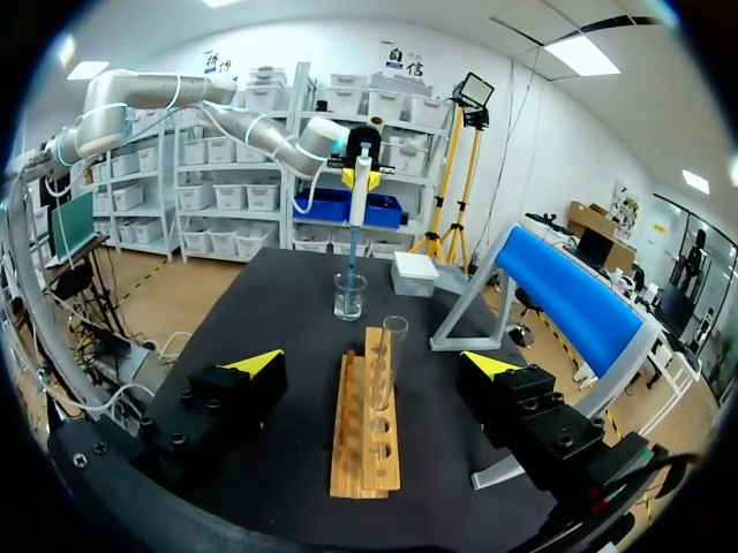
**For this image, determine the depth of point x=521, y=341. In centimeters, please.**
161.5 centimeters

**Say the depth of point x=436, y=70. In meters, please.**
1.729 meters

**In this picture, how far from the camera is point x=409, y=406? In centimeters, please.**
32.9 centimeters

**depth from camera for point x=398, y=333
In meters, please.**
0.191 meters

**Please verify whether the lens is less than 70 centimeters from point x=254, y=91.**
no

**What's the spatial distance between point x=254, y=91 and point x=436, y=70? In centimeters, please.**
168.4 centimeters

